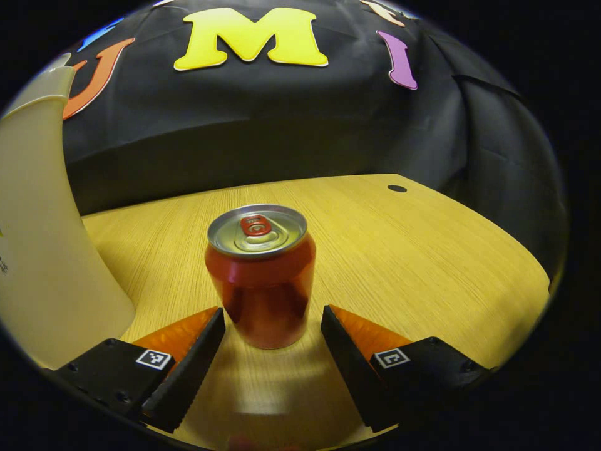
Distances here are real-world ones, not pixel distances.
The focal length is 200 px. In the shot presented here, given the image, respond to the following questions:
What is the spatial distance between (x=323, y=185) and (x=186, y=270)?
0.342m

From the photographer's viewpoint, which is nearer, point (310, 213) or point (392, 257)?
point (392, 257)

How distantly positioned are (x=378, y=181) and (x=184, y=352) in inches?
20.31

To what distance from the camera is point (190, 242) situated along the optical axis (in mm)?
243

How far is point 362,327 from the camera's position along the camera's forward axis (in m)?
0.103

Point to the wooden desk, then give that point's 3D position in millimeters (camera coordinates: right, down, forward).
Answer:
[416,262], at (138, 48, 206)

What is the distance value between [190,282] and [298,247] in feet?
0.504

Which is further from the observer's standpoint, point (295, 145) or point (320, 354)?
point (295, 145)

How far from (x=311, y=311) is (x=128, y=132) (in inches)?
18.33

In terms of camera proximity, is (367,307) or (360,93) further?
(360,93)

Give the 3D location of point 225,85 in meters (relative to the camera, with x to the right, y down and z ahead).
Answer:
(-0.134, -0.312, 0.277)

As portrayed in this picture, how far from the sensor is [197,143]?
0.329 meters

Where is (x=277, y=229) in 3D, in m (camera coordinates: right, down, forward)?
(-0.011, 0.002, 0.093)

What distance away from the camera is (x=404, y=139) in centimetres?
49.8

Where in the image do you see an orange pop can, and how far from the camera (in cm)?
(260,275), 7.9 cm

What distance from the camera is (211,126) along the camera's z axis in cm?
31.9

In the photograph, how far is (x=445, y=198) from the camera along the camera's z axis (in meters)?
0.399

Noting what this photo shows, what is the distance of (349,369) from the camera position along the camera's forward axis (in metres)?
0.077

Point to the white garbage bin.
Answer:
(34, 251)

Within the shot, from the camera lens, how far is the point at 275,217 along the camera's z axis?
0.102 meters
